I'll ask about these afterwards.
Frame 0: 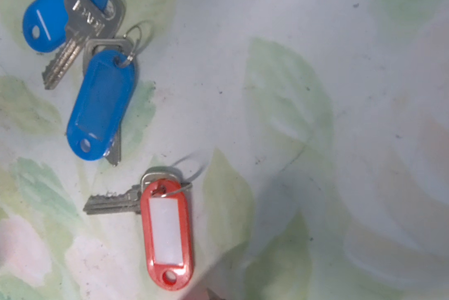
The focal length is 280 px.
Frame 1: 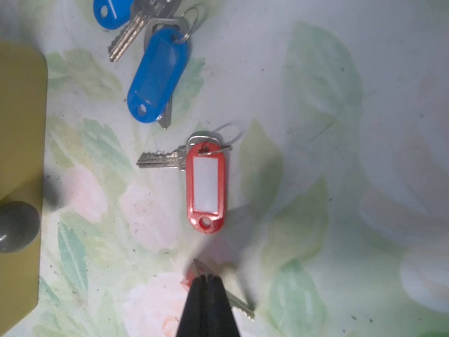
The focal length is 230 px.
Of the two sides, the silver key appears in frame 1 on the left.
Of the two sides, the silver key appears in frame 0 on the left.
